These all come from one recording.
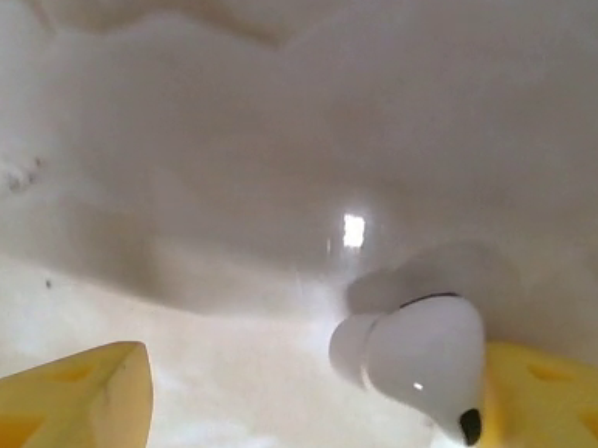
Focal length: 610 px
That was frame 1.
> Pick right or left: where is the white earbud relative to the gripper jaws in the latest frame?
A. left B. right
B
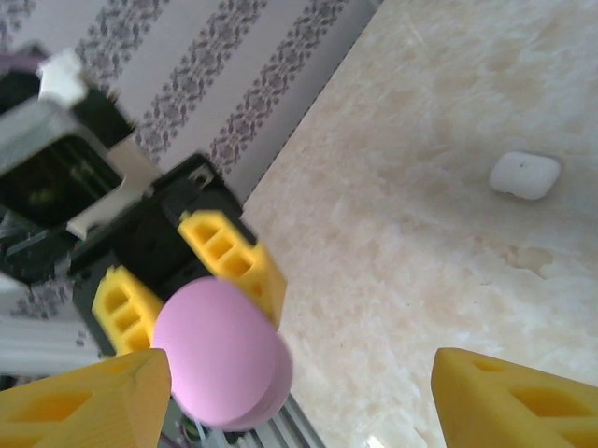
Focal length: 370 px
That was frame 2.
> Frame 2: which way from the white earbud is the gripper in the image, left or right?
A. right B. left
B
